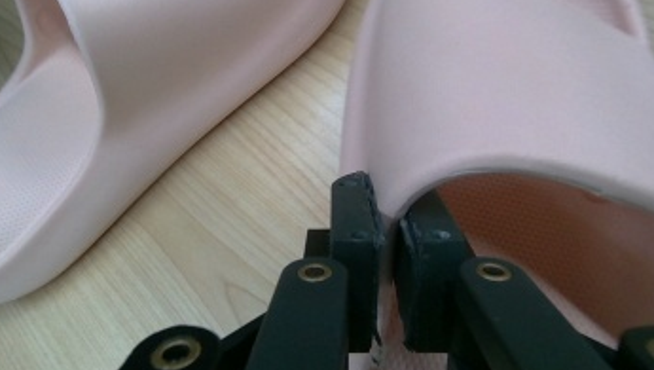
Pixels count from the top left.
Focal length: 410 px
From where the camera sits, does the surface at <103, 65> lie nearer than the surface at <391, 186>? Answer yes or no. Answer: No
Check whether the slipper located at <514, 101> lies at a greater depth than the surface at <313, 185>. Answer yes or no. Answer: No
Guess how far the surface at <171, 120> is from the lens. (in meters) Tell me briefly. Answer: That's 0.187m.
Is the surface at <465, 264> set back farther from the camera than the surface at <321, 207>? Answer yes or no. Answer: No
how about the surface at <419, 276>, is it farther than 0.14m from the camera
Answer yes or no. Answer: No
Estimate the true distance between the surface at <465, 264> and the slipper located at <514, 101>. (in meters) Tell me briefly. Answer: Roughly 0.040m.
